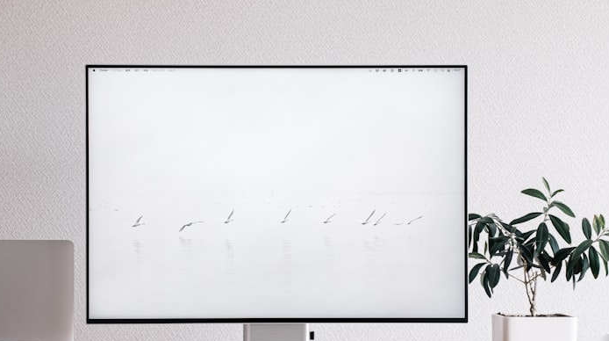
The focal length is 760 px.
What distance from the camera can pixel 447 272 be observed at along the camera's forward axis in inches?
59.0

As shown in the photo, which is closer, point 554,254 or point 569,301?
point 554,254

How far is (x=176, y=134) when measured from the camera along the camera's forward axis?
4.87ft

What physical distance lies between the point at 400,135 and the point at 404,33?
2.01 feet

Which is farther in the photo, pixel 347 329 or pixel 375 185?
pixel 347 329

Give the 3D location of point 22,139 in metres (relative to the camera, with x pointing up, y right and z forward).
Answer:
(0.08, -0.74, 1.97)

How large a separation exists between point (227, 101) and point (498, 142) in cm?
87

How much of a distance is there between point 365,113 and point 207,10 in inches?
27.7

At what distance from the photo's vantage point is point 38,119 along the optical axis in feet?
6.50

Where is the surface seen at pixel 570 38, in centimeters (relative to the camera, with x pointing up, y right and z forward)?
(35, 71, 208)

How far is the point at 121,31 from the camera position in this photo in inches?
78.7

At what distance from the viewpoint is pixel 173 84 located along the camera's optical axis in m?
1.49

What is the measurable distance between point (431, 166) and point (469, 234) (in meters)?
0.25

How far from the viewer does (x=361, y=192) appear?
1497mm

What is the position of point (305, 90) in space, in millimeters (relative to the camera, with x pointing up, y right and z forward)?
(157, 2, 1503)

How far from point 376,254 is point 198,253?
346mm

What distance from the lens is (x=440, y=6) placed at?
6.74 feet

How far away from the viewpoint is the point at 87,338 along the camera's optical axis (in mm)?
1973

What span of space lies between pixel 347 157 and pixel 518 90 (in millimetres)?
763

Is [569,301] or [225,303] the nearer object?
[225,303]

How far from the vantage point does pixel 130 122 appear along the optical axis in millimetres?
1474
